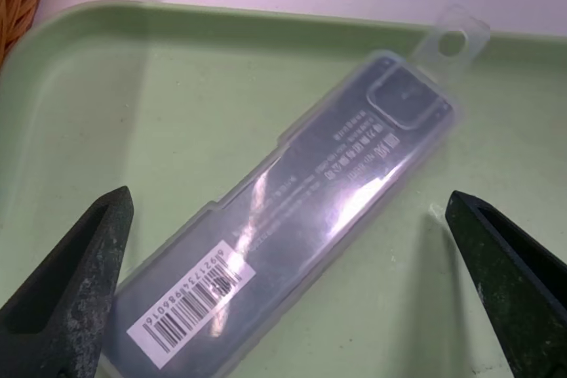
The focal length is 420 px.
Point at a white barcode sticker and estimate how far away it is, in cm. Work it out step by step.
Pixel: (191, 305)
Opposite edges: (143, 350), (240, 256)
Span in the image = sqrt((240 - 143)**2 + (350 - 256)**2) = 135 px
True span ~ 3.4 cm
Depth = focal length * true span / span in the image = 420 * 3.4 / 135 = 10.6 cm
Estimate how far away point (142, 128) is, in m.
0.14
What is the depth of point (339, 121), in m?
0.13
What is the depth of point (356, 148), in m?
0.12
